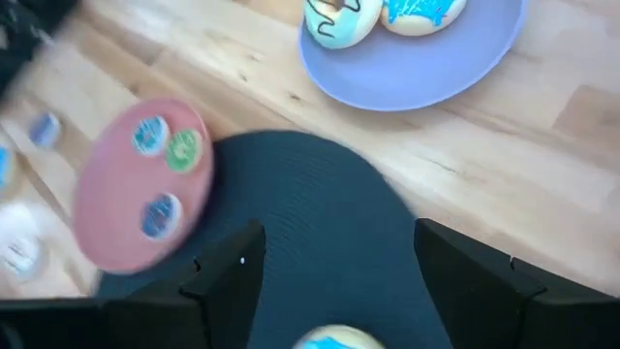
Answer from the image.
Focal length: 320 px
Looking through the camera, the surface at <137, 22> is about 47.6 centimeters away.
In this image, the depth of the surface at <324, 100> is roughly 32.1 centimeters.
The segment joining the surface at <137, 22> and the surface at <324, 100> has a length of 35.6 centimeters.
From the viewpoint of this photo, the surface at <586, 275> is 21.0 centimeters away.
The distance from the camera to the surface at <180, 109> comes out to 36.0 centimeters.
